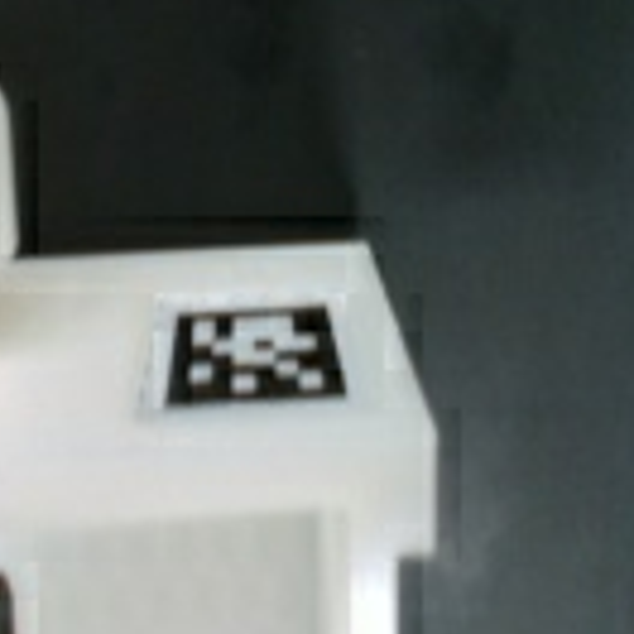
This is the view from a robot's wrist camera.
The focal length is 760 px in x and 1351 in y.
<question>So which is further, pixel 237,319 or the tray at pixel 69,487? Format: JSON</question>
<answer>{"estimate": "pixel 237,319"}</answer>
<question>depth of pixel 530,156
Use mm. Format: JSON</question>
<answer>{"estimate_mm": 120}</answer>
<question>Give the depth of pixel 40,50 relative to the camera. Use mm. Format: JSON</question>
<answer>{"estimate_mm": 110}</answer>
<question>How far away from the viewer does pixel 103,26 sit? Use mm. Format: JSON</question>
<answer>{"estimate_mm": 110}</answer>
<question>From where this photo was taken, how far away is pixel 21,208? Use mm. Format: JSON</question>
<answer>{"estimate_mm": 114}</answer>
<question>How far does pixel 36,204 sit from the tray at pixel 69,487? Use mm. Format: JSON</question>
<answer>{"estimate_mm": 51}</answer>
